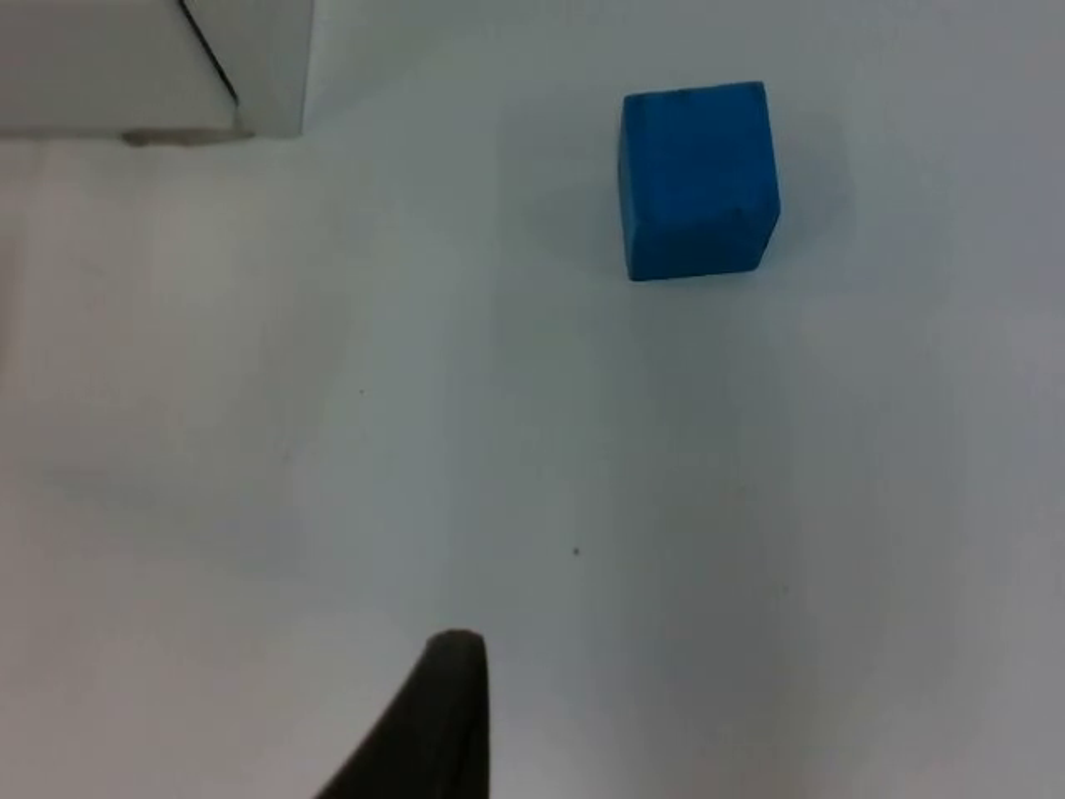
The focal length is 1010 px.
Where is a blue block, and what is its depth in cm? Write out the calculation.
Pixel: (698, 180)
Opposite edges: (688, 89), (707, 275)
Apparent size = √((707 − 688)² + (275 − 89)²) = 187 px
Real size ≈ 6.7 cm
Depth = focal length × real size / apparent size = 1010 × 6.7 / 187 = 36.2 cm
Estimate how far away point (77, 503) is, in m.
0.375
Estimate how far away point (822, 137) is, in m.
0.401
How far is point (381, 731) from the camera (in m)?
0.093
